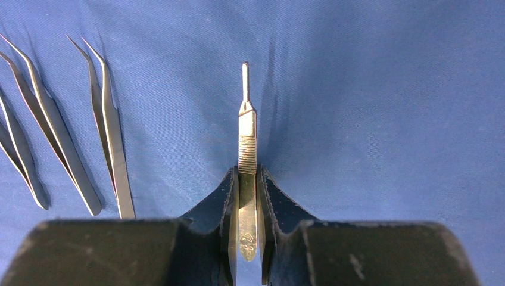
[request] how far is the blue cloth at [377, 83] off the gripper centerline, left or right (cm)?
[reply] 6.3 cm right
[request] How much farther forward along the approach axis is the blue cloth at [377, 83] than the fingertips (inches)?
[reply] About 0.8 in
